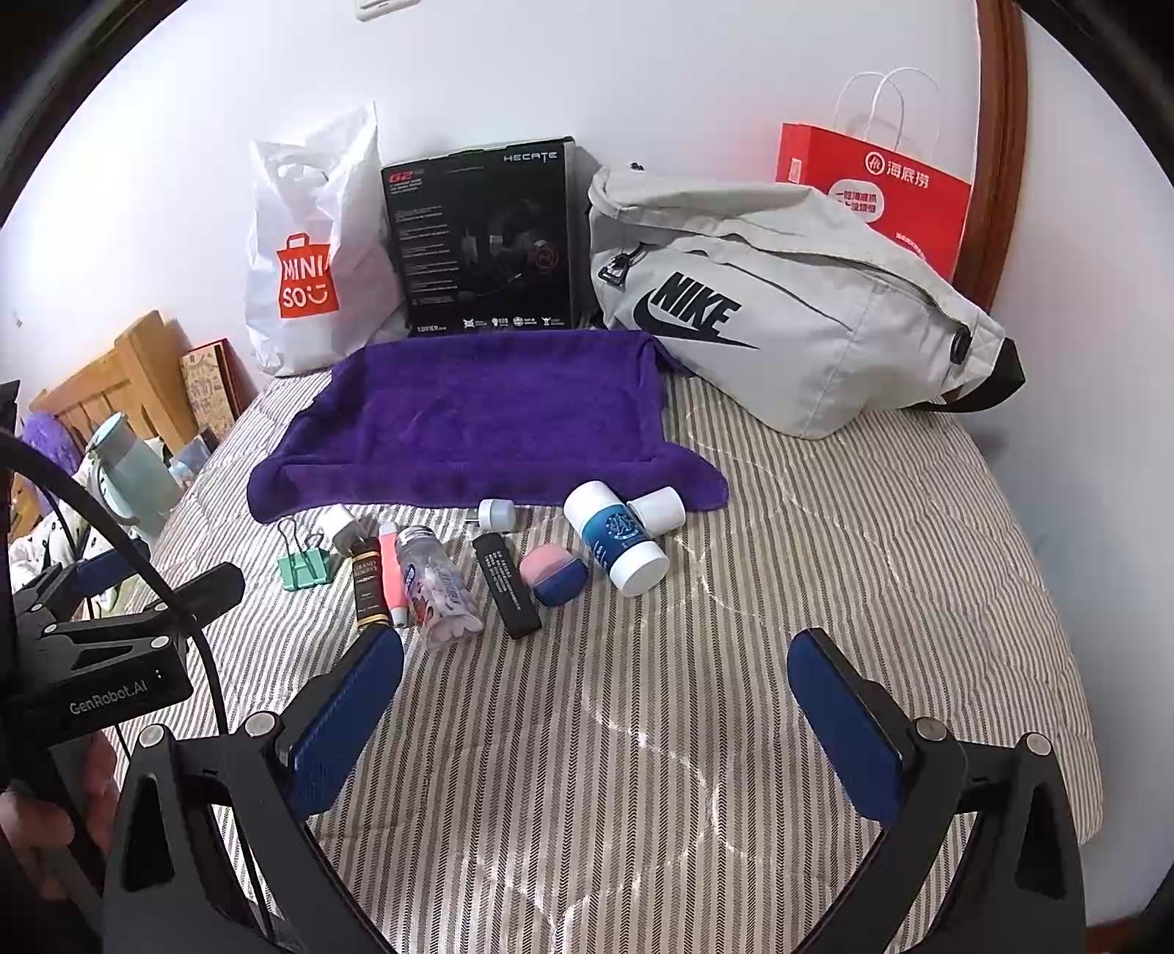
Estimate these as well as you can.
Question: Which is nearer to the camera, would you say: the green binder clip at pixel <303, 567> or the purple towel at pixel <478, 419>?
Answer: The green binder clip.

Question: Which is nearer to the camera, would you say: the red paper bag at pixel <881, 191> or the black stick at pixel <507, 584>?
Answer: The black stick.

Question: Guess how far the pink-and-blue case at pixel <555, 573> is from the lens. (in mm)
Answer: 271mm.

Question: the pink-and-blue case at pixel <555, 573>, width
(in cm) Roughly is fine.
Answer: 4cm.

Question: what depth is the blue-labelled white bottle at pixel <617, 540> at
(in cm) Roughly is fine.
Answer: 27cm.

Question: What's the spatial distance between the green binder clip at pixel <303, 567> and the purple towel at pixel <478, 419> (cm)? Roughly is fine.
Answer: 20cm.

